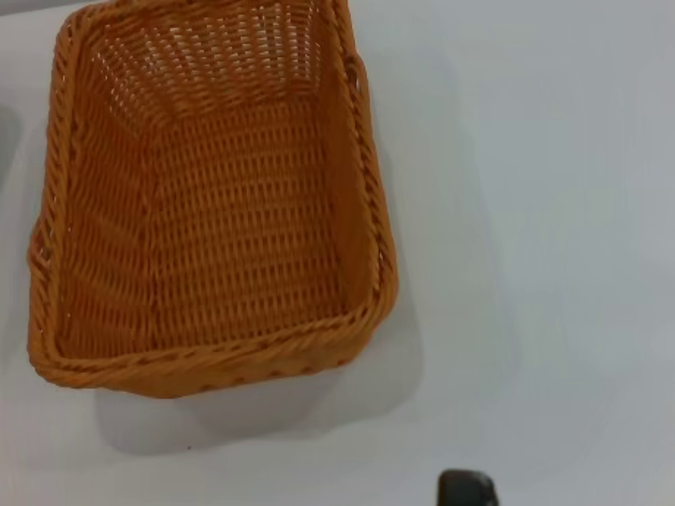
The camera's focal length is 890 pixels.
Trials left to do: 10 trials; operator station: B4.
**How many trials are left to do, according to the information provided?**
There are 10 trials left to do.

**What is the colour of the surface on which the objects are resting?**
The surface is a pale greyish white.

**distance pixel [272, 191] and the brown basket seen at [207, 210]**
4.5 centimetres

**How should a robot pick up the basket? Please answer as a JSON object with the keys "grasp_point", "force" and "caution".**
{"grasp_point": "the braided rim", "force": "gentle but firm", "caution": "keep it level and avoid crushing the woven sides"}

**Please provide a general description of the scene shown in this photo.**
An empty, brown woven basket rests on a plain, pale surface, towards the left of the view. A small part of a dark object is visible at the bottom edge, and the rest of the surface is largely clear.

**Compute the depth of pixel [272, 191] in camera coordinates.**
60.9 centimetres

**How far back from the lens is the brown basket seen at [207, 210]?**
60.6 centimetres

**Which would the camera see as farther away: pixel [424, 206] or pixel [341, 448]?**
Pixel [424, 206]

